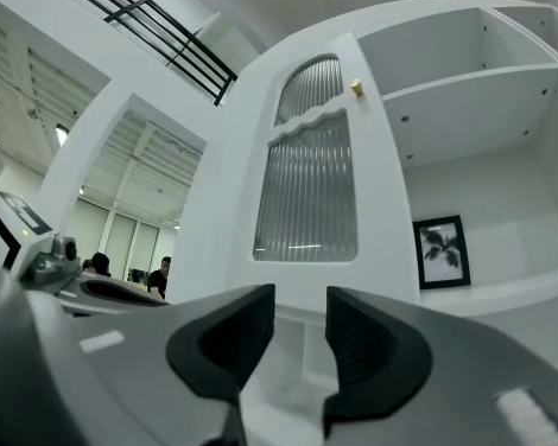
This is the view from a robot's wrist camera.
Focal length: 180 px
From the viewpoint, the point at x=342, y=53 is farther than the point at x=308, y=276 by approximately 2.9 in.
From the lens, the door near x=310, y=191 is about 10.3 in away.
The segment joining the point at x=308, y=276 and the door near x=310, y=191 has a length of 4.9 in.
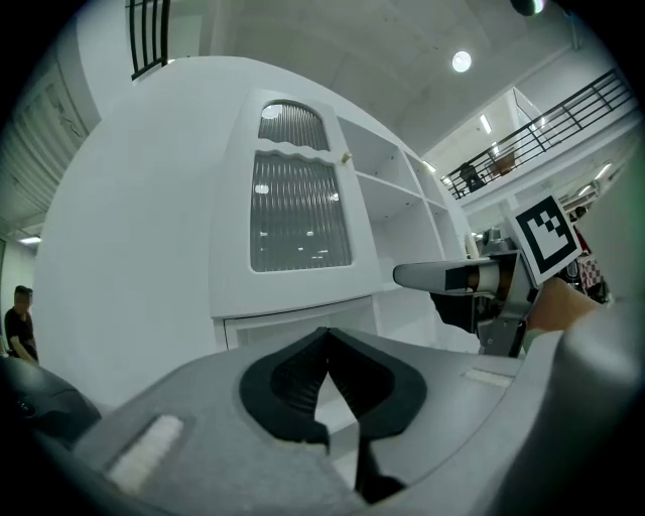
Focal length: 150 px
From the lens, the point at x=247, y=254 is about 8.2 in away.
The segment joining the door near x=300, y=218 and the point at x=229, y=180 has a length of 5.6 in.
